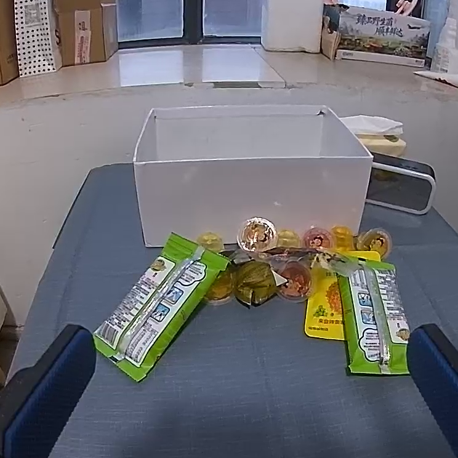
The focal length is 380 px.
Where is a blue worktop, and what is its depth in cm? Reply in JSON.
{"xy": [261, 438], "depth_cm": 27.0}
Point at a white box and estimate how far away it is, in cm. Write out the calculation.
Position in the image: (252, 186)
Endpoints: (134, 178), (371, 168)
Apparent span = sqrt((371 - 134)^2 + (178 - 168)^2) = 237 px
True span ≈ 28.1 cm
Depth = focal length * true span / apparent span = 380 * 28.1 / 237 = 45.1 cm
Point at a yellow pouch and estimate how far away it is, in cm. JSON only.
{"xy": [323, 315], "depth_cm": 38.0}
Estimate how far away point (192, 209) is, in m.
0.447
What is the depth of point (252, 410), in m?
0.293
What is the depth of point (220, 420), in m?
0.283
